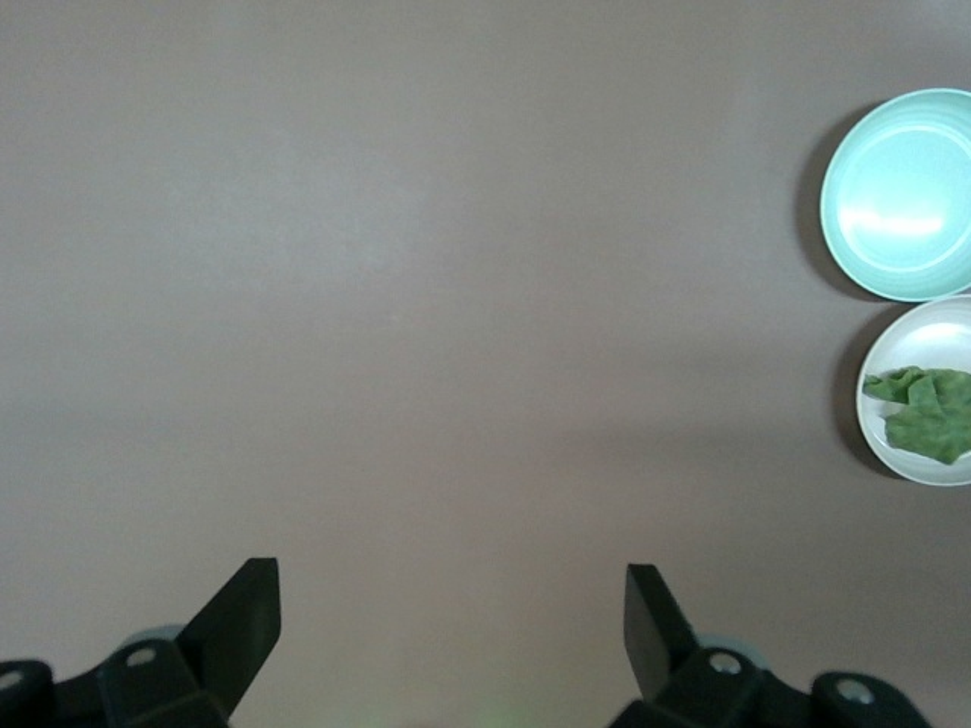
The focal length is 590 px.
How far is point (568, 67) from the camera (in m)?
0.58
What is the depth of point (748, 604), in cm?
65.8
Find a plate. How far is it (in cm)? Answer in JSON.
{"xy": [895, 200], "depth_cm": 58.1}
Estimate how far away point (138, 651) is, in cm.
10.7
